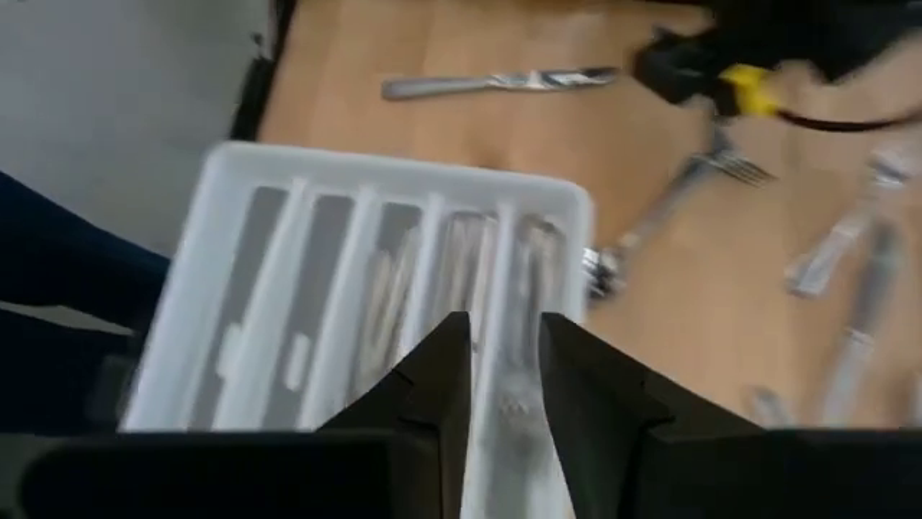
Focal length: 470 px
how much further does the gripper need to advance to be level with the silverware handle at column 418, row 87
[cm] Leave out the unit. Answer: 36.9
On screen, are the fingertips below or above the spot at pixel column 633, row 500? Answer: above
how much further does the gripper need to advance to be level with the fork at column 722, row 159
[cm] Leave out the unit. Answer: 31.5
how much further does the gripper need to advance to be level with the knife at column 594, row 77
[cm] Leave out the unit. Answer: 36.7
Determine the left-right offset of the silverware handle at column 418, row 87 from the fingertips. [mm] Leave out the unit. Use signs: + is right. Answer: -47
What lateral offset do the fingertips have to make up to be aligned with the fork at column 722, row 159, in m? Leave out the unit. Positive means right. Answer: 0.218
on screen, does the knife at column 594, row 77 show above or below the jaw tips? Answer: above
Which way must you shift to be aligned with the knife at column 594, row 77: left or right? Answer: right
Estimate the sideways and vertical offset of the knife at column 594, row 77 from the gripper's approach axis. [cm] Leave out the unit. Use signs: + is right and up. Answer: (11.4, 6.2)
